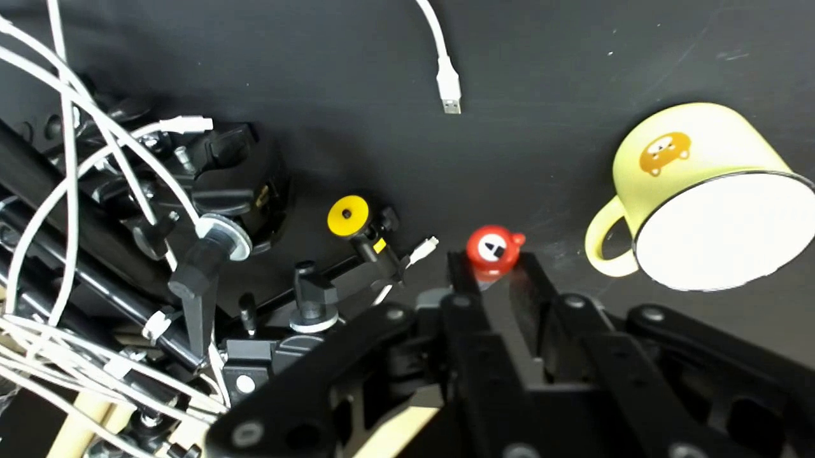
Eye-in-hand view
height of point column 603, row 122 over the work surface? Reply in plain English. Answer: It's 0.0 cm up.
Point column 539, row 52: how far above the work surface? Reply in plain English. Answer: Its height is 0.0 cm.
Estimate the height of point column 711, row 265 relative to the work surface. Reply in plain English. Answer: Its height is 8.8 cm.
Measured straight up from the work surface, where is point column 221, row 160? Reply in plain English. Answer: Its height is 4.7 cm.
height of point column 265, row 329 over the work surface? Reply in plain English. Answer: It's 10.3 cm up.
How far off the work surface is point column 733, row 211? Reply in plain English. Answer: Its height is 8.7 cm.
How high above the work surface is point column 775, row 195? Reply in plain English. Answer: Its height is 8.7 cm.
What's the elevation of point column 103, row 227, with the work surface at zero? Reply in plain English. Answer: Its height is 7.7 cm.
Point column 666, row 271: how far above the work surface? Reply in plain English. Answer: It's 8.9 cm up.
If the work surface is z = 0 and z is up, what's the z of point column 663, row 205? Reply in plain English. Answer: Its height is 8.5 cm.
